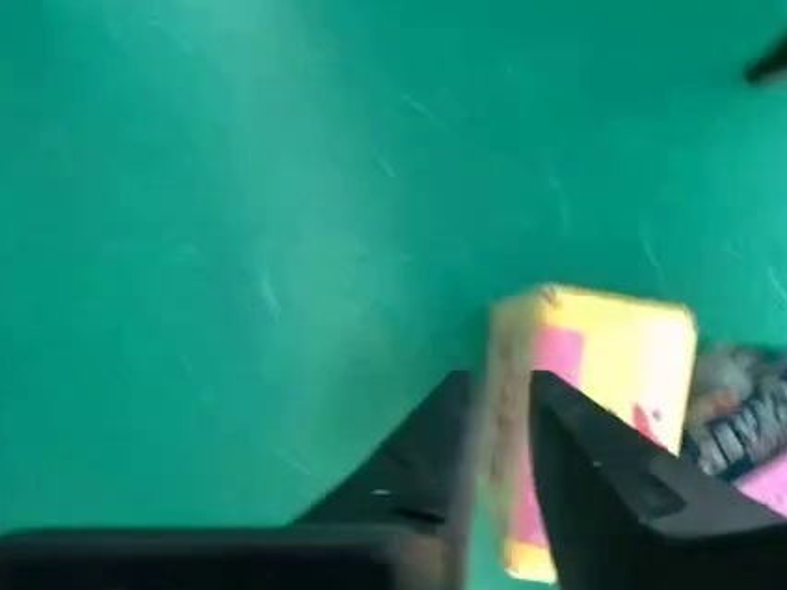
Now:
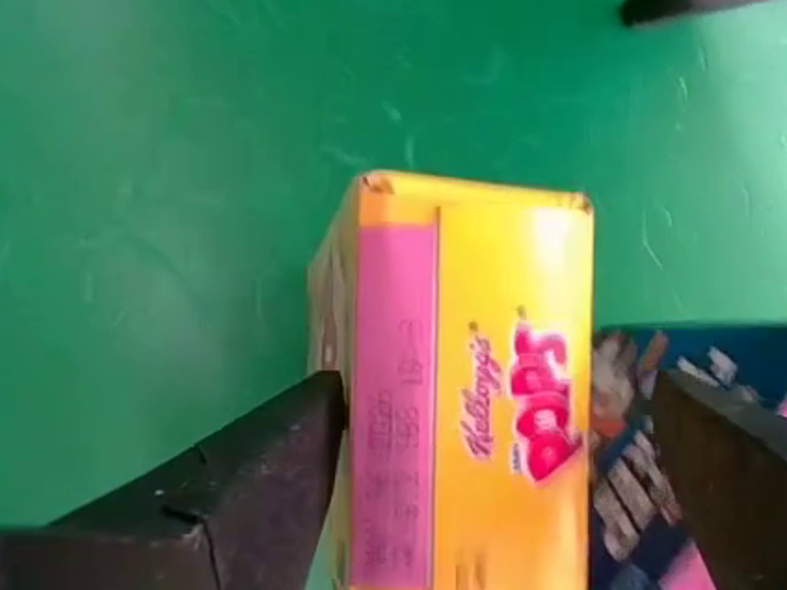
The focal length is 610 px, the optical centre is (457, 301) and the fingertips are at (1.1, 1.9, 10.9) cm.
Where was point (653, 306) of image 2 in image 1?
[780, 329]
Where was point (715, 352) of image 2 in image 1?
out of view
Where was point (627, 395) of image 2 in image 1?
[749, 390]
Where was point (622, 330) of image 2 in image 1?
[752, 347]
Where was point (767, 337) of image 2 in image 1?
out of view
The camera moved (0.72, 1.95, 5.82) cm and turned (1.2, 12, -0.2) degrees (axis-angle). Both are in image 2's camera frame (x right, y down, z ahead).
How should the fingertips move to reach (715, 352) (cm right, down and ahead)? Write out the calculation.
Same point in image 1: out of view, so can't triangulate
Estimated depth ≈ 14.8 cm
Right of the camera = (x − centre x) × depth / focal length = (715 − 457) × 14.8 / 610 = 6.3 cm
Down from the camera = (y − centre y) × depth / focal length = (352 − 301) × 14.8 / 610 = 1.2 cm
From the fingertips = (right, down, depth) − fingertips = (6.3, 1.2, 14.8) − (1.1, 1.9, 10.9) = (5.2, -0.7, 3.9) cm
Between the fingers? no
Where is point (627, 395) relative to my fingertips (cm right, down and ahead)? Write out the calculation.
Same point in image 1: (749, 390)
Lens distortion: too large to triangulate
Estimated depth ≈ 16.8 cm
Right of the camera = (x − centre x) × depth / focal length = (627 − 457) × 16.8 / 610 = 4.7 cm
Down from the camera = (y − centre y) × depth / focal length = (395 − 301) × 16.8 / 610 = 2.6 cm
From the fingertips = (right, down, depth) − fingertips = (4.7, 2.6, 16.8) − (1.1, 1.9, 10.9) = (3.6, 0.7, 5.9) cm
Between the fingers? no
